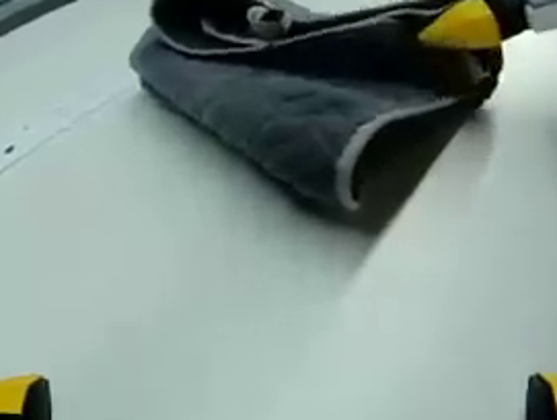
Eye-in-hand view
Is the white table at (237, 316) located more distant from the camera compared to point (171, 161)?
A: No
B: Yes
A
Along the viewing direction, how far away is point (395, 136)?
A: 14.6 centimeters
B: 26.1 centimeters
B
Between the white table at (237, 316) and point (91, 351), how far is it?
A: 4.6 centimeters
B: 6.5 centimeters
B
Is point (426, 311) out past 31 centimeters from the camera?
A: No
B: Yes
A
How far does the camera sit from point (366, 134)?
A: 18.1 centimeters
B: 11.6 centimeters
A
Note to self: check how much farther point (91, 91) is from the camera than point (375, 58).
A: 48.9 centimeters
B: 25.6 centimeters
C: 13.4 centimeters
C
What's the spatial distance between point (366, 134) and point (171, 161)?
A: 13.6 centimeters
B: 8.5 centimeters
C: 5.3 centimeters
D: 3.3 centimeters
A
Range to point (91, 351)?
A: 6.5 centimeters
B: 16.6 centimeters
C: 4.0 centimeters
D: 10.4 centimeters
B
